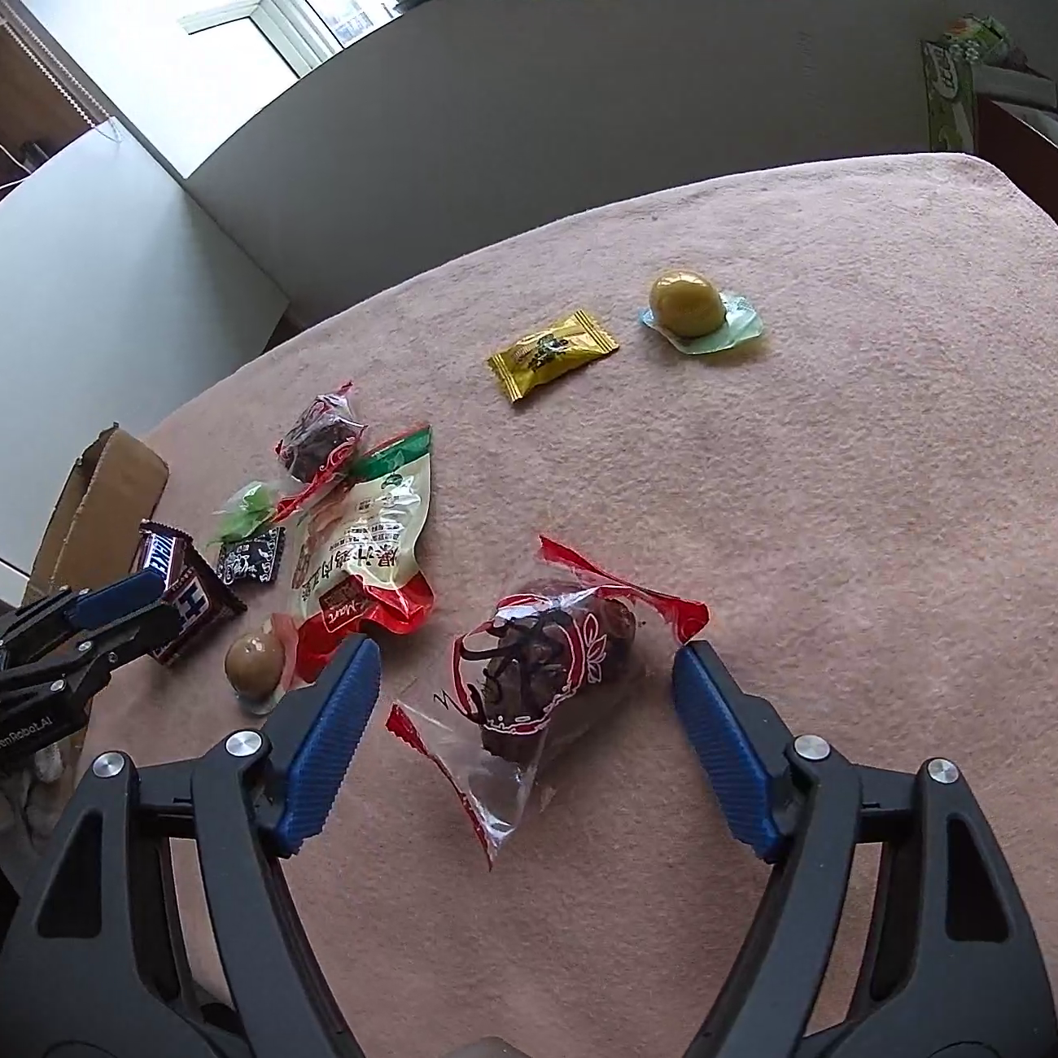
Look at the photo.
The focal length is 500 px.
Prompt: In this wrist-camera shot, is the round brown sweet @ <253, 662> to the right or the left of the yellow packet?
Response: left

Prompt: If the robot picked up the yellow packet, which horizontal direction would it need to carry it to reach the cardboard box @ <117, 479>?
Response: left

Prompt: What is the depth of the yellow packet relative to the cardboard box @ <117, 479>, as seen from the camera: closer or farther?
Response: closer

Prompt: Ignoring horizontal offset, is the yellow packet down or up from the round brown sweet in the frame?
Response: up

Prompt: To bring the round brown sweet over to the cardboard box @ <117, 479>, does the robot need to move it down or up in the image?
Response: up

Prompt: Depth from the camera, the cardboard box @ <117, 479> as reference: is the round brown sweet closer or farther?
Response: closer

